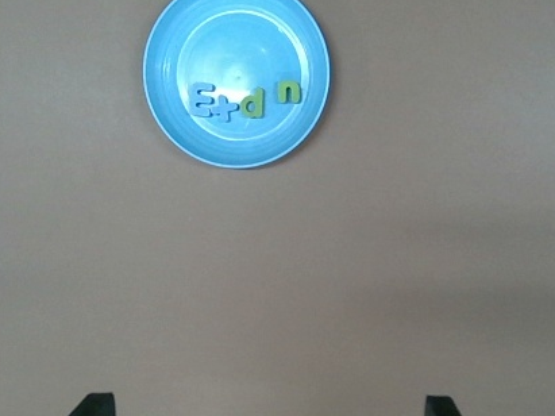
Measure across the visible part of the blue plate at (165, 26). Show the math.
Real size ≈ 20.1 cm
Edge pixels: (143, 72), (331, 72)
Size in the image = 331 - 143 = 188 px
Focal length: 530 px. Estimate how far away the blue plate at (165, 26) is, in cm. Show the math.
Distance = focal length · real size / size in the image = 530 · 20.1 / 188 = 56.7 cm
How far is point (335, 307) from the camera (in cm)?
61.3
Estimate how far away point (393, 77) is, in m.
0.57
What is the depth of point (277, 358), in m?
0.62
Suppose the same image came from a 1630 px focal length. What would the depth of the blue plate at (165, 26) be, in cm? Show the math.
Distance = focal length · real size / size in the image = 1630 · 20.1 / 188 = 174.3 cm
